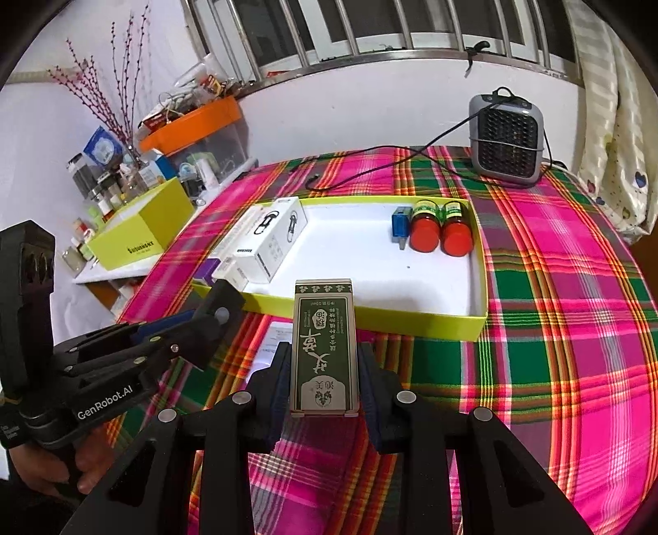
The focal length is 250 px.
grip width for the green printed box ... 1.2 inches
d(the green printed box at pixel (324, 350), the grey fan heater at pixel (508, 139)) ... 14.6 inches
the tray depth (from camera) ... 7.4 inches
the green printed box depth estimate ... 4.5 inches
